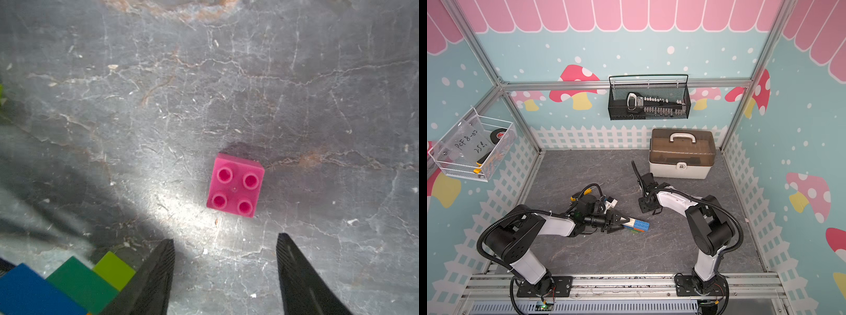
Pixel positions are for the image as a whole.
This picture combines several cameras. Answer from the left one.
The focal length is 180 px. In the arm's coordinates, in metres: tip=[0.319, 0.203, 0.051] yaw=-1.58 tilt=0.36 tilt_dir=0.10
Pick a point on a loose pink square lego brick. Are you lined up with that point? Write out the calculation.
Loose pink square lego brick: at (235, 185)
Spot straight below the gripper: (224, 217)
Gap right in the picture ≈ 0.007 m
Gap up in the picture ≈ 0.030 m
Picture right, in the arm's axes = (cos(yaw), sin(yaw)) = (cos(-1.58), sin(-1.58)) = (-0.009, -1.000)
Picture up, in the arm's axes = (-sin(yaw), cos(yaw)) = (1.000, -0.009)
Move = gap right × picture right + gap up × picture up = 0.007 × (-0.009, -1.000) + 0.030 × (1.000, -0.009) = (0.030, -0.007) m
Target = tip + move = (0.319, 0.203) + (0.030, -0.007) = (0.349, 0.196) m
Distance to move = √(0.030² + (-0.007)²) = 0.031 m
Lined up (within 0.02 m)? 0.031 ≥ 0.02, so no
